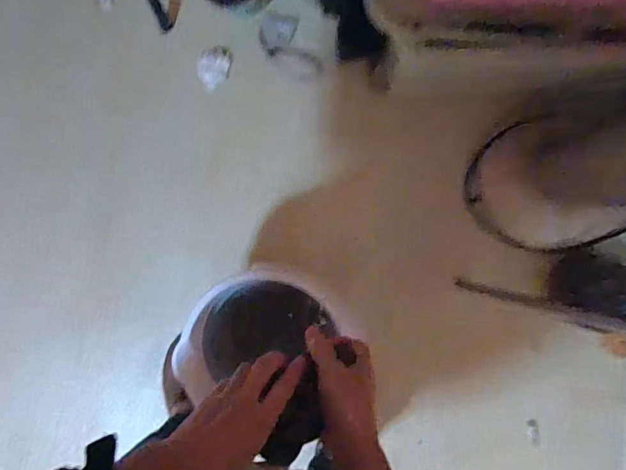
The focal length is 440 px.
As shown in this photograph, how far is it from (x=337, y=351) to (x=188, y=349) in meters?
0.338

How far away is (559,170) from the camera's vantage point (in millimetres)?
923

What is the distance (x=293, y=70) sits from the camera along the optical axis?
94.1 centimetres

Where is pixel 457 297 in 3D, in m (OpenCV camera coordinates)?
(0.305, 0.132, 0.999)

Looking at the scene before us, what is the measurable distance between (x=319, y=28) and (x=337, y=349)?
2.297ft

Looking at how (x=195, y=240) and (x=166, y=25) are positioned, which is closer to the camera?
(x=166, y=25)

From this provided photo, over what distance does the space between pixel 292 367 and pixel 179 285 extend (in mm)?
682

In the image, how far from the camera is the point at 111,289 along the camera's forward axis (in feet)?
3.356

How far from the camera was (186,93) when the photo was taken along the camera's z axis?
0.967m

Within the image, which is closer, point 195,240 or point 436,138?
point 436,138

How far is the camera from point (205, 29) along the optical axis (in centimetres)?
91.1

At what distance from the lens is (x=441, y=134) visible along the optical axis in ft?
3.057

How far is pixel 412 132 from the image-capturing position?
0.947 meters

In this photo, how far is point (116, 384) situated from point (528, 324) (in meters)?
0.931

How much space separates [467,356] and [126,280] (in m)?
0.789

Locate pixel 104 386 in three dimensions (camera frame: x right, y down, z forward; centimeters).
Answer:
(-49.3, 35.7, 101.9)

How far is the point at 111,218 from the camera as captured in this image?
0.993 metres

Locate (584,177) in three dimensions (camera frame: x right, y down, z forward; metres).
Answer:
(0.522, -0.113, 0.916)

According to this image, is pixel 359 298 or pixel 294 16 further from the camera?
pixel 359 298

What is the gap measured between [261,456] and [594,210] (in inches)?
32.73

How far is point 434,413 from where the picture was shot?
100.3cm
